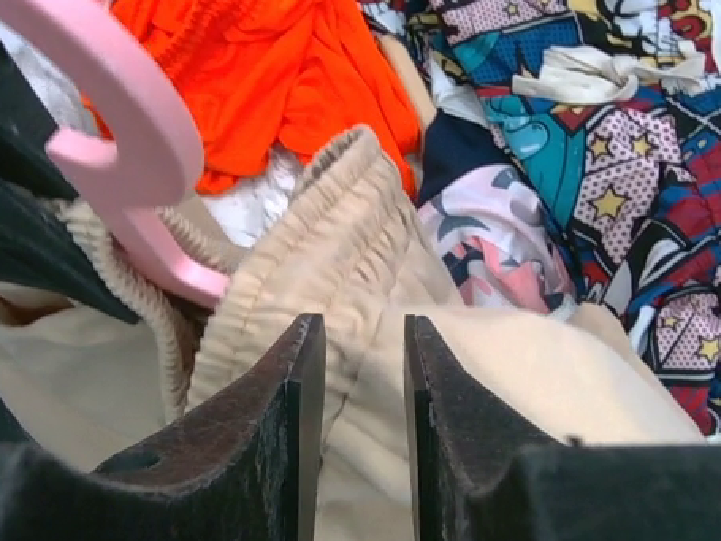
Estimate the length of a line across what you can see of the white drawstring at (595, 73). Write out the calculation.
True span ≈ 13.0 cm
Edge pixels: (515, 77), (703, 70)
Apparent span = √((703 − 515)² + (77 − 70)²) = 188 px
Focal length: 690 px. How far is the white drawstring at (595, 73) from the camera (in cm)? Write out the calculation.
Distance = focal length × true span / apparent span = 690 × 13.0 / 188 = 47.7 cm
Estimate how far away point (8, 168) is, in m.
0.187
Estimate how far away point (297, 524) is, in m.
0.100
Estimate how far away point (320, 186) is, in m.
0.214
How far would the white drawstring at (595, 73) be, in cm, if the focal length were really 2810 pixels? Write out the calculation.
Distance = focal length × true span / apparent span = 2810 × 13.0 / 188 = 194.3 cm
